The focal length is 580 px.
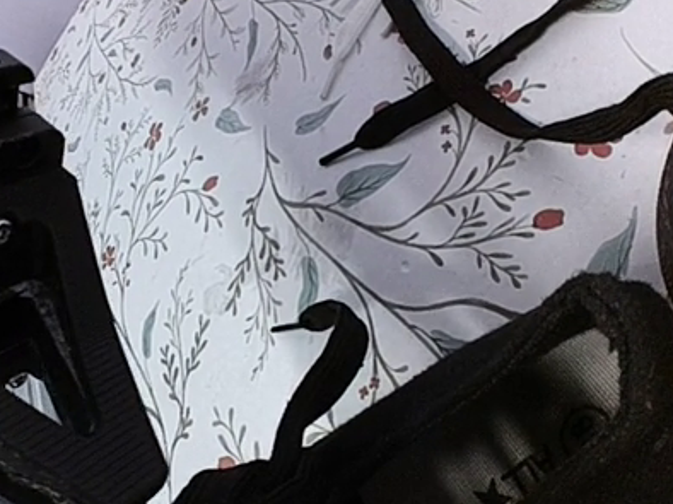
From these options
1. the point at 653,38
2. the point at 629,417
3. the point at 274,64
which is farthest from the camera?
the point at 274,64

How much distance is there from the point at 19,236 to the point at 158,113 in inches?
9.43

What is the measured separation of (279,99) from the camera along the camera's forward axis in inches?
10.18

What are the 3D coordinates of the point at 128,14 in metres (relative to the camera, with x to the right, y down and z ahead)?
(-0.167, -0.201, 0.437)

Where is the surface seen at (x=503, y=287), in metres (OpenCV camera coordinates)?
(0.048, 0.010, 0.162)

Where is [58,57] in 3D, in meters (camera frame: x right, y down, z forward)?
(-0.288, -0.213, 0.546)

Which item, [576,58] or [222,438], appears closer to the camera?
[576,58]

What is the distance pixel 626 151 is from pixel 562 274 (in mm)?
39

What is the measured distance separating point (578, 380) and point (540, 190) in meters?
0.064

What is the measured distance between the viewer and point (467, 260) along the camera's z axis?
0.568 feet

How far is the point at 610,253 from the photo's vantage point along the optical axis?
14.4cm

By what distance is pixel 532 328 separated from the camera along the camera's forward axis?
8.1cm

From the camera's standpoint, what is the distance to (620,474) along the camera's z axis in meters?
0.077

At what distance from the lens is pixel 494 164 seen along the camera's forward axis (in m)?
0.176

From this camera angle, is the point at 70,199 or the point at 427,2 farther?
the point at 427,2

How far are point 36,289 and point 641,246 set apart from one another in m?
0.151

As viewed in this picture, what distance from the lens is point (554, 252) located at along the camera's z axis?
15.5 centimetres

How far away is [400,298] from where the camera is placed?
0.605 feet

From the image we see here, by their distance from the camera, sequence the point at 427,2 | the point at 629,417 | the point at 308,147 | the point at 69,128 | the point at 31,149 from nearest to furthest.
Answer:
the point at 629,417 → the point at 31,149 → the point at 427,2 → the point at 308,147 → the point at 69,128

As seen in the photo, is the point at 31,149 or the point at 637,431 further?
the point at 31,149

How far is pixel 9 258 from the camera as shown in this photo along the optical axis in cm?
11.4

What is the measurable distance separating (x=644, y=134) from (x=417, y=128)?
80 millimetres

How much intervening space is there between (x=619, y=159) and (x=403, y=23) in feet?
0.332
